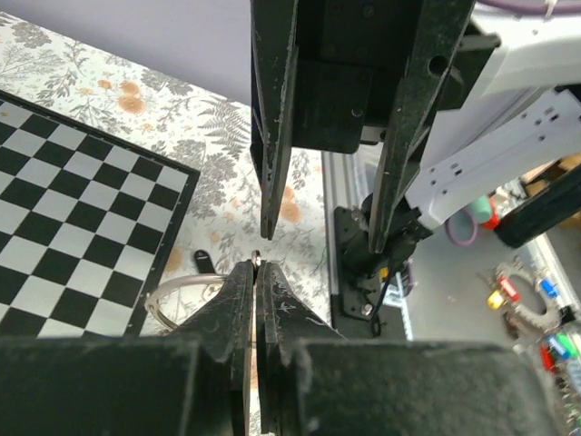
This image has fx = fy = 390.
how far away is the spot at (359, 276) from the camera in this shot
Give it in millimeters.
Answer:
Its depth is about 586 millimeters.
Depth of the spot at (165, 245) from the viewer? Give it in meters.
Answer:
That's 0.461 meters.
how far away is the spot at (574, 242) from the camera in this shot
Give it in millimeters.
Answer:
I'd say 2992 millimeters.
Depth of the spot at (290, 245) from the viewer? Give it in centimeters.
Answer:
Maybe 58.0 centimeters.
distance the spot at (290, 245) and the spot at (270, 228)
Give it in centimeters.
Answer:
Close to 41.4 centimeters.
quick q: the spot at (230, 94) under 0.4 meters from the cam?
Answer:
no
